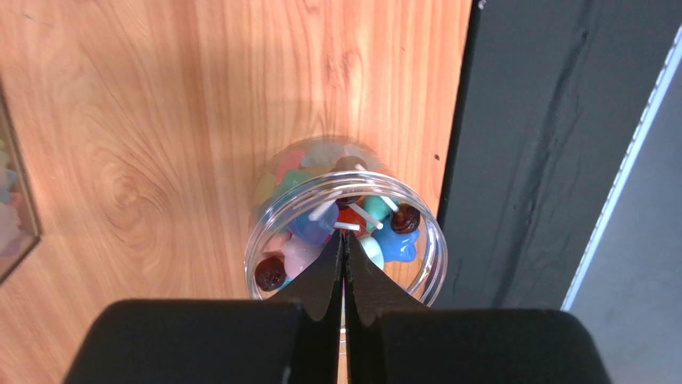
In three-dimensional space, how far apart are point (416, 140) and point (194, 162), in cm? 11.3cm.
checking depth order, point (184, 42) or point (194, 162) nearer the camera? Point (184, 42).
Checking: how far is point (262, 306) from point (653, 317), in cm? 42.1cm.
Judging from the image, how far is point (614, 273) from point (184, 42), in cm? 33.4cm.
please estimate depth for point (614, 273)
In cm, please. 27.3cm.
